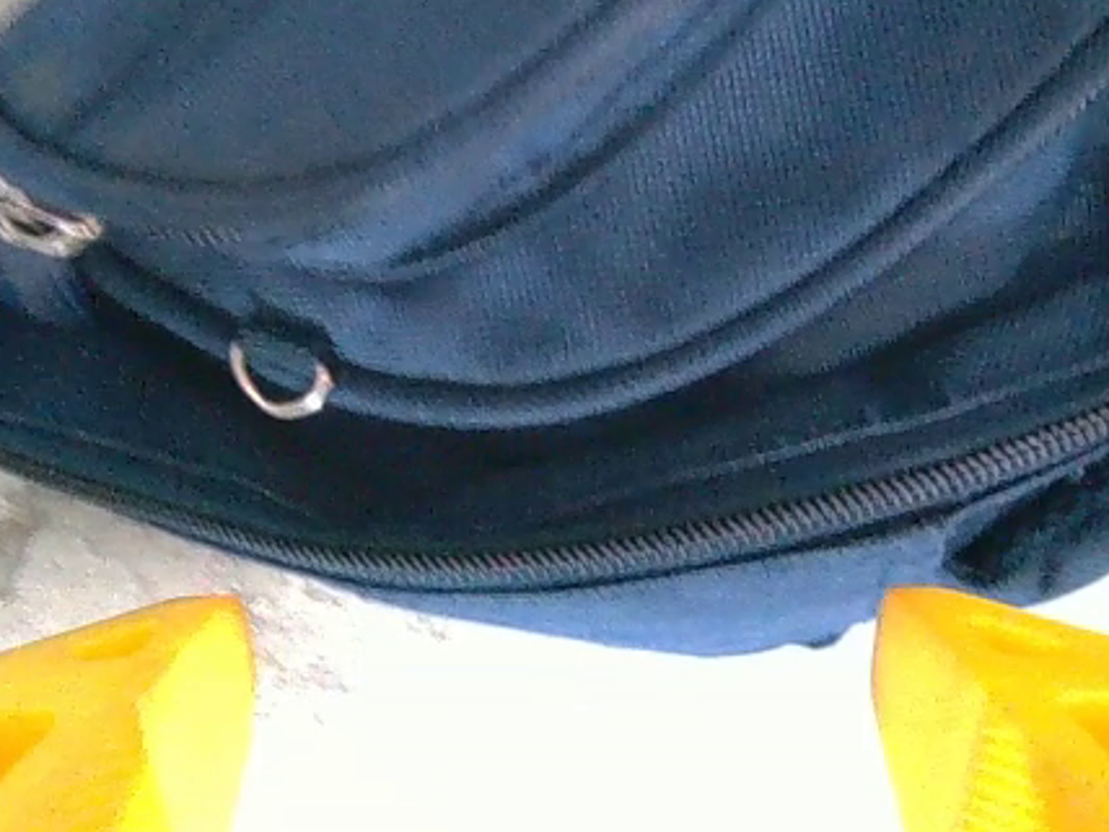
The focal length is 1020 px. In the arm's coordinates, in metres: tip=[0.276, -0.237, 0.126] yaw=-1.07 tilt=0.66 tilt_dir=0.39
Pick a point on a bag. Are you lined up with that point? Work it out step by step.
Bag: at (649, 149)
Where the gripper would land if lowered vertically: (532, 603)
Gap right in the image ≈ 0.012 m
Gap up in the image ≈ 0.054 m
Image right, in the arm's axes = (cos(yaw), sin(yaw)) = (cos(-1.07), sin(-1.07)) = (0.480, -0.877)
Image up, in the arm's axes = (-sin(yaw), cos(yaw)) = (0.877, 0.480)
Move = gap right * image right + gap up * image up = 0.012 * (0.480, -0.877) + 0.054 * (0.877, 0.480) = (0.053, 0.015) m
Target = tip + move = (0.276, -0.237) + (0.053, 0.015) = (0.329, -0.222) m
Length of the move = sqrt(0.053^2 + 0.015^2) = 0.055 m
Lined up (within 0.02 m)? 0.055 >= 0.02, so no
